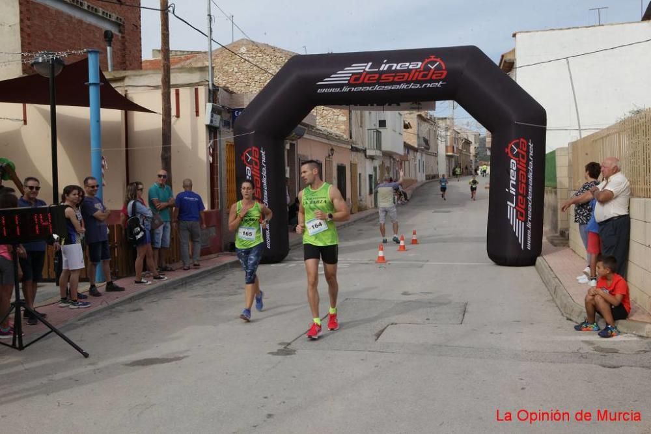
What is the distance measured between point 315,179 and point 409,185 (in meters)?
50.9

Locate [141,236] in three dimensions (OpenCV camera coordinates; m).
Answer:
(-2.88, 0.31, 9.60)

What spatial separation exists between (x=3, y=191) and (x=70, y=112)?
29.7ft

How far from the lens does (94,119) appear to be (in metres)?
10.2

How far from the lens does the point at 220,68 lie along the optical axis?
28.5 metres

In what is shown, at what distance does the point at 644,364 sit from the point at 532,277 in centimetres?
526

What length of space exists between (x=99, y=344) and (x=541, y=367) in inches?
174

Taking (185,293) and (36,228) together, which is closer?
(36,228)

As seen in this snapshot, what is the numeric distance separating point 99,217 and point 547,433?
670 centimetres

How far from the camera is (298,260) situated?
1351cm

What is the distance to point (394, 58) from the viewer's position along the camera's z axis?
39.6ft

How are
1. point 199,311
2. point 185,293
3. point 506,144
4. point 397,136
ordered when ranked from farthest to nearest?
point 397,136 → point 506,144 → point 185,293 → point 199,311

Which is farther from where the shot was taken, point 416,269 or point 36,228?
point 416,269

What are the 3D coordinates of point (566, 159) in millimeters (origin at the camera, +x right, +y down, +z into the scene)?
(5778, -1388, 14680)

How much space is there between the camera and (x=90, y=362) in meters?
5.79

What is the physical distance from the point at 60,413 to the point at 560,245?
11.9 metres

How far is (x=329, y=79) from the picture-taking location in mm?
12195

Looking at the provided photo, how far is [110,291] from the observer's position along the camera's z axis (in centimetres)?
927

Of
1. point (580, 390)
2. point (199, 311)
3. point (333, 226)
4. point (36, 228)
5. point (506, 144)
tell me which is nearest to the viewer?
point (580, 390)

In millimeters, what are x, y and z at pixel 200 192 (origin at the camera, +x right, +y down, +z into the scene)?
(-3015, -595, 14742)

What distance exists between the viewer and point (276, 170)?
1273cm

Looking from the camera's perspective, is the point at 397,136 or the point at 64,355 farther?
the point at 397,136

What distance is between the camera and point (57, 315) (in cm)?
769
